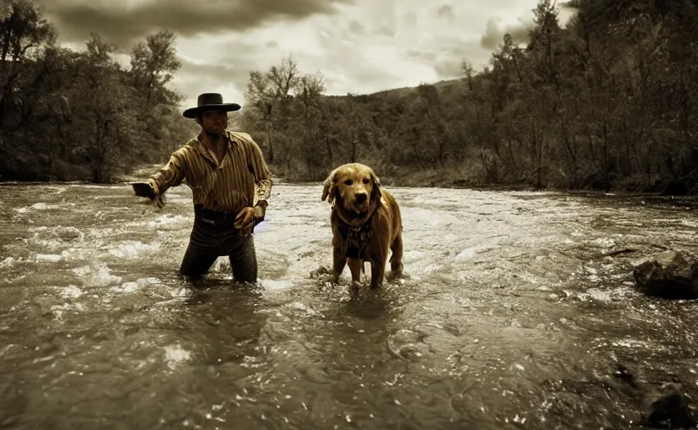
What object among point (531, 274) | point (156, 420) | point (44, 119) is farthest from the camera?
point (44, 119)

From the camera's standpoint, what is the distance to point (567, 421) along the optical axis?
2.44m

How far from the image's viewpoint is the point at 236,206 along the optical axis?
5.03 m

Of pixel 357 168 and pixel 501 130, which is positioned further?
pixel 501 130

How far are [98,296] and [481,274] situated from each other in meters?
4.57

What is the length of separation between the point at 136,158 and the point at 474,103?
3251 cm

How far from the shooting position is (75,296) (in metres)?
4.46

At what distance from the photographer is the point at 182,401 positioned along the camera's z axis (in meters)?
2.57

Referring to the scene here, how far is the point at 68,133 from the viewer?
1355 inches

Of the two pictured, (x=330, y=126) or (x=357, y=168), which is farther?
(x=330, y=126)

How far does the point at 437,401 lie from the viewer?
2639 mm

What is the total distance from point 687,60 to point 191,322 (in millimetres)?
24735

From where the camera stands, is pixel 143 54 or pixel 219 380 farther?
pixel 143 54

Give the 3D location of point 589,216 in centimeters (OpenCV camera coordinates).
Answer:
(649, 3, 1202)

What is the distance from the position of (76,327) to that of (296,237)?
5983 mm

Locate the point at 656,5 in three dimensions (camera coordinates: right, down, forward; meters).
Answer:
(25.41, -17.30, 36.81)

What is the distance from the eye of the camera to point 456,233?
9812 mm

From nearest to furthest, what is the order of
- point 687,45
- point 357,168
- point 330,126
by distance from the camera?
1. point 357,168
2. point 687,45
3. point 330,126

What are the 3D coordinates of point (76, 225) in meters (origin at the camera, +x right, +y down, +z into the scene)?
(-5.92, 0.23, 9.68)

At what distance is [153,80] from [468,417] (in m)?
65.3

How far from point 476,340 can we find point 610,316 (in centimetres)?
146

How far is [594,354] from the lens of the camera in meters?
3.23

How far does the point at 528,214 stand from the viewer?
13016 millimetres
